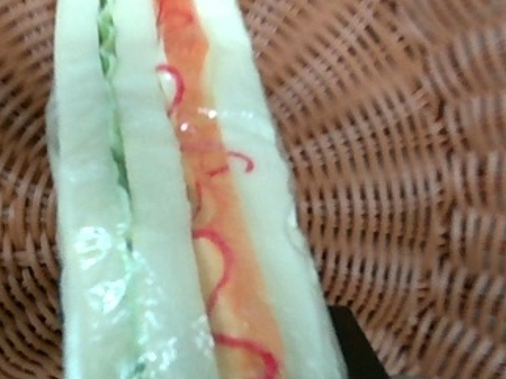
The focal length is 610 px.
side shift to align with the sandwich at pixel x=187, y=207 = right 0.5 in
